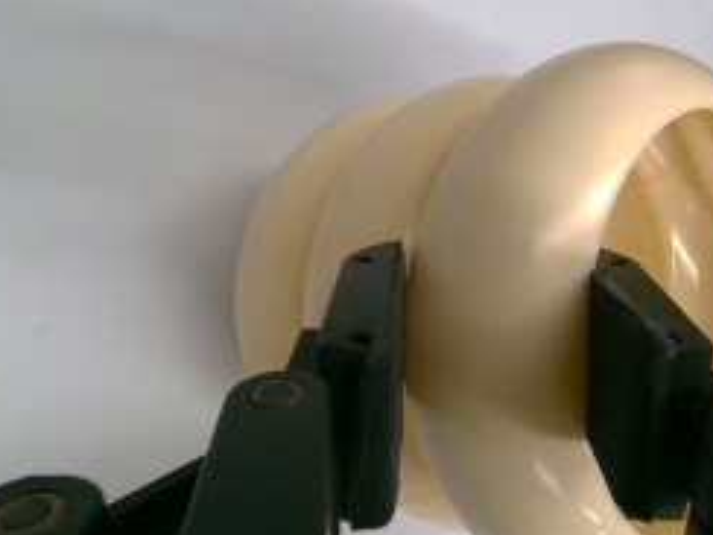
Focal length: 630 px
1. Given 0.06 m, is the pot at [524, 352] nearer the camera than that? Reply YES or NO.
NO
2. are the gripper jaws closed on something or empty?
closed on something
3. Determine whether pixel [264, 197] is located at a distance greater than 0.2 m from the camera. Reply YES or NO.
NO
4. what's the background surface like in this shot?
It's a plain, whitish surface.
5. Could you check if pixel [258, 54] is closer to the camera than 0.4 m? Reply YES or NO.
YES
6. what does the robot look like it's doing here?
grasping a cream ringed object
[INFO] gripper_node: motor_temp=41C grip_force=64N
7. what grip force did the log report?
64 N
